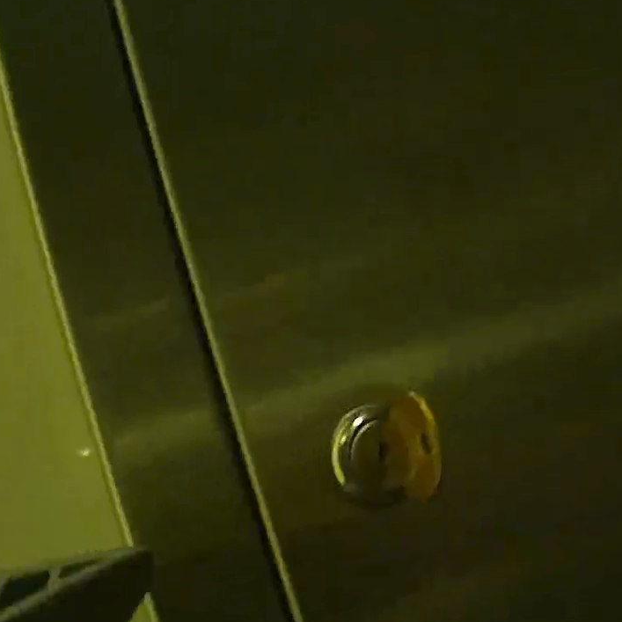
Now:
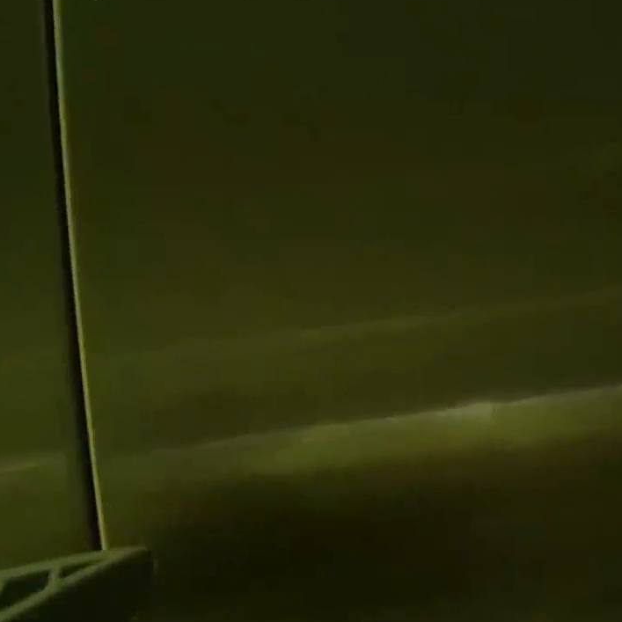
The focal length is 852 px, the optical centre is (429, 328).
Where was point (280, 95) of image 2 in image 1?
out of view
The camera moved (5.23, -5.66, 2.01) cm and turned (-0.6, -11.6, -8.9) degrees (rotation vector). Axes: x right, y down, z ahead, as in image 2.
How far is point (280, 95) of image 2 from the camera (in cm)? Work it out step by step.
Same point in image 1: out of view, so can't triangulate
Estimated depth ≈ 17.7 cm
